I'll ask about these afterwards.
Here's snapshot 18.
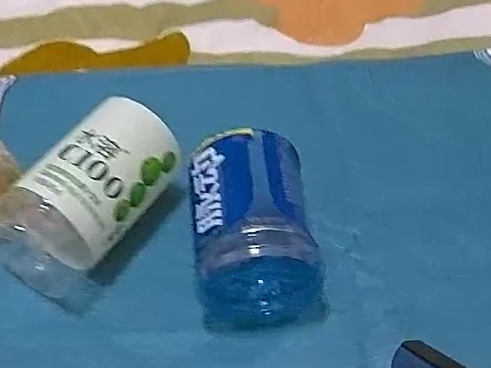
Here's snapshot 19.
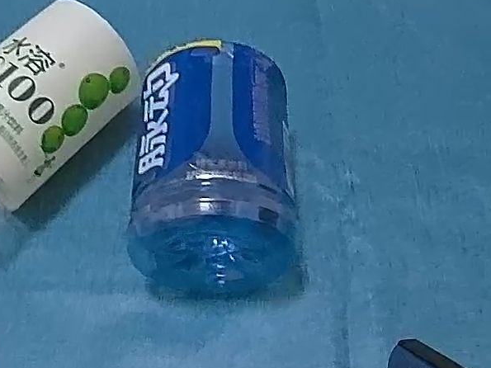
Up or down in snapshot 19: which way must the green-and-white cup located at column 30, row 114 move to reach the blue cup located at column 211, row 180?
Down.
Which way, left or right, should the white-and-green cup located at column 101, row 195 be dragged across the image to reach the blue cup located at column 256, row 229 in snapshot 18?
Right.
